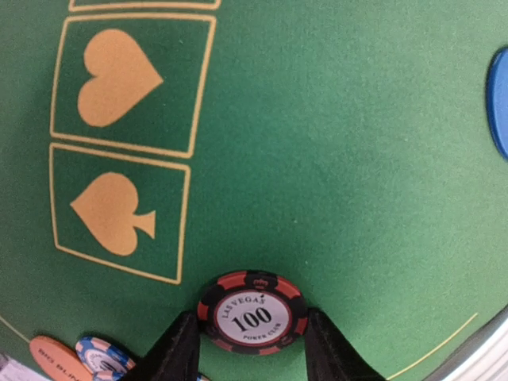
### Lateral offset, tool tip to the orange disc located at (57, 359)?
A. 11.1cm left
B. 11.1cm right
A

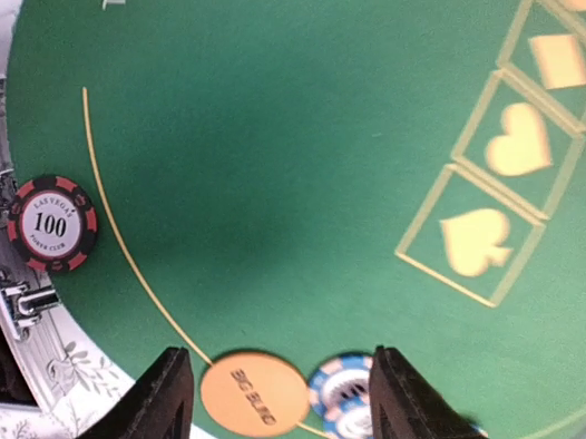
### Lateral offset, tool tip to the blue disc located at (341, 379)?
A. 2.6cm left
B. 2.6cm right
B

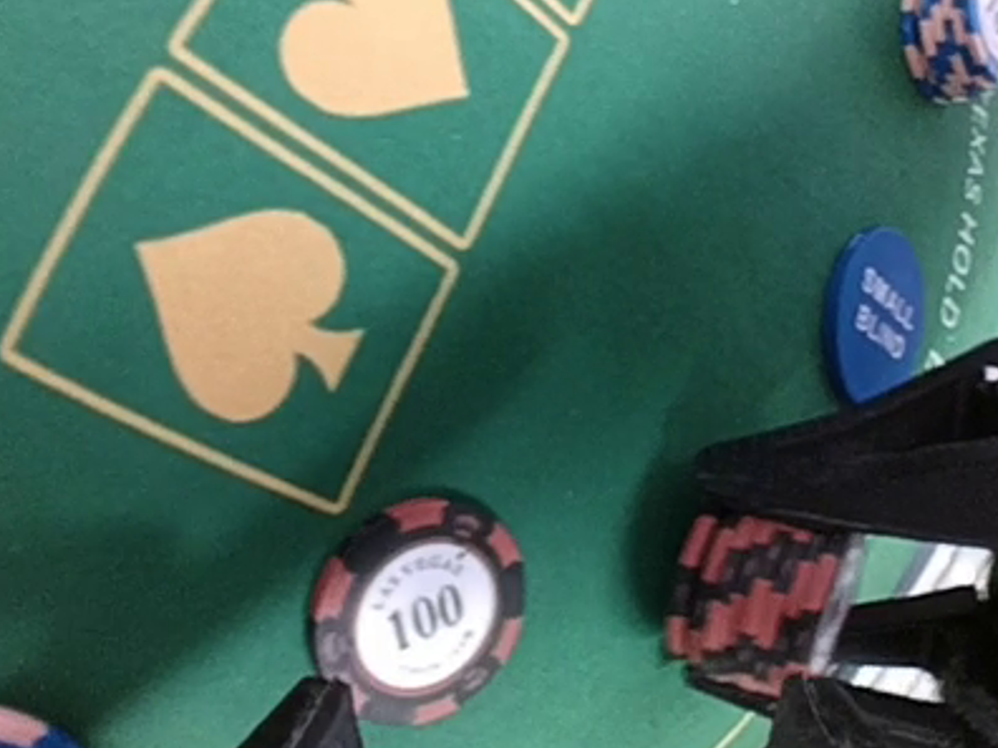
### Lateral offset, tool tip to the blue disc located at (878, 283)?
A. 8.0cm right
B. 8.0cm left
A

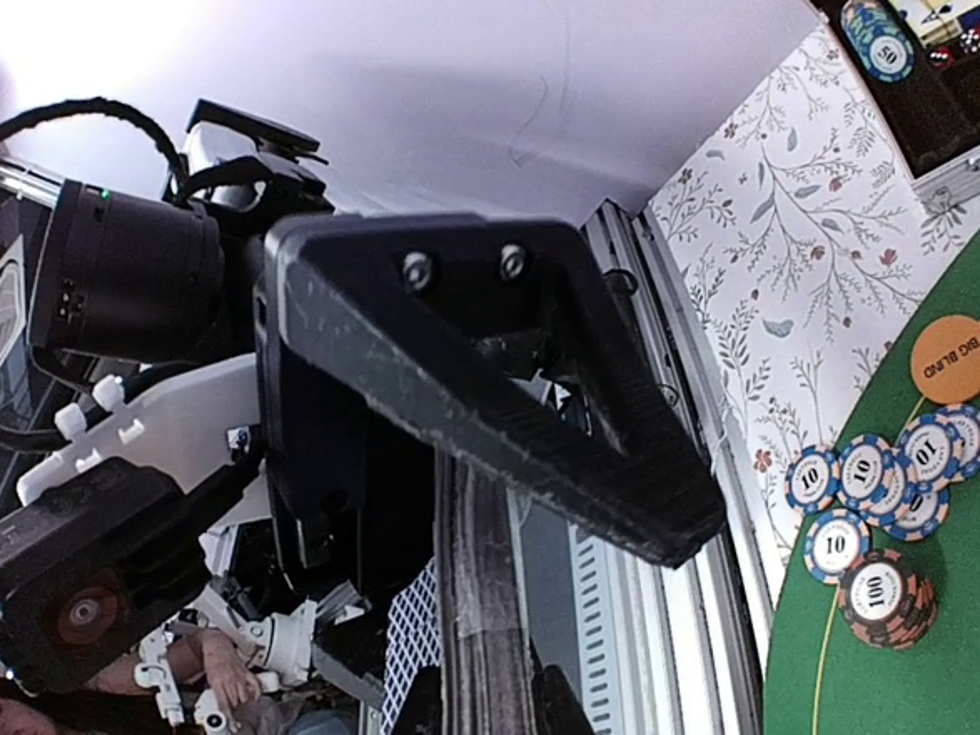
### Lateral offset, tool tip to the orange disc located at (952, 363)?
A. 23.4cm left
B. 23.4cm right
B

